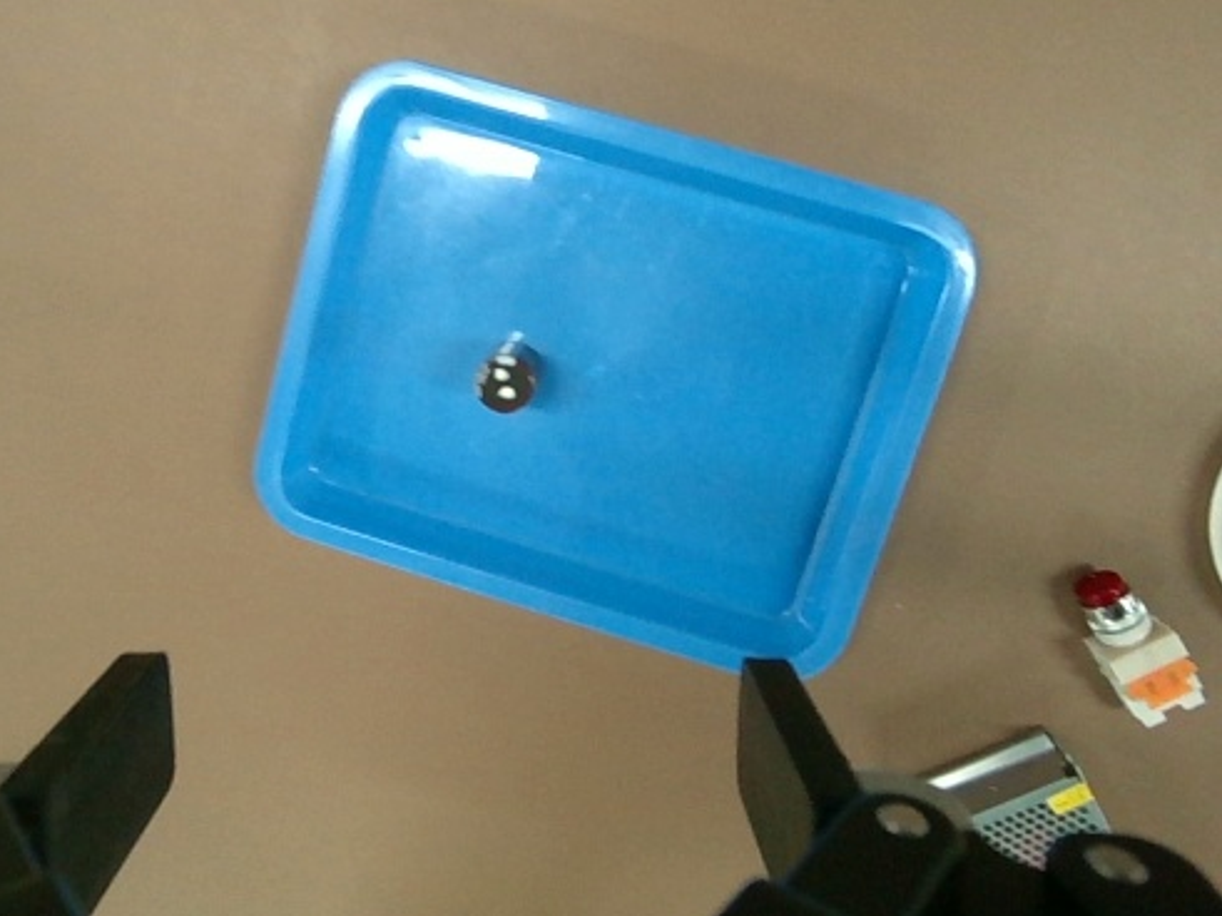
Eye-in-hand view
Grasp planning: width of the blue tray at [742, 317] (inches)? That'd be about 13.1 in.
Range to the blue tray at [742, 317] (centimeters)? 52.0 cm from the camera.
